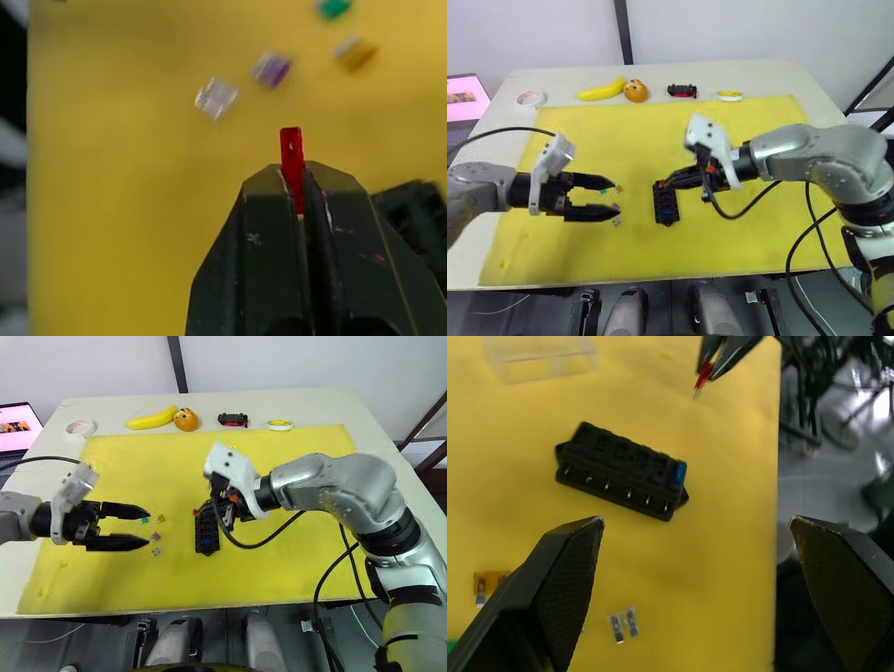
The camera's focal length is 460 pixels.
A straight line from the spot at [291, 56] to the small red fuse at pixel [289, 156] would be 195 millimetres long.
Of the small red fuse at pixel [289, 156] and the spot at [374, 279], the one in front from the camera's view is the spot at [374, 279].
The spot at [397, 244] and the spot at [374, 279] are 8 millimetres apart.
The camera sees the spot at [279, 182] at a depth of 83 millimetres.
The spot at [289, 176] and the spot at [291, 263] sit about 30 millimetres from each other.
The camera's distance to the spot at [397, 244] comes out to 67 millimetres.
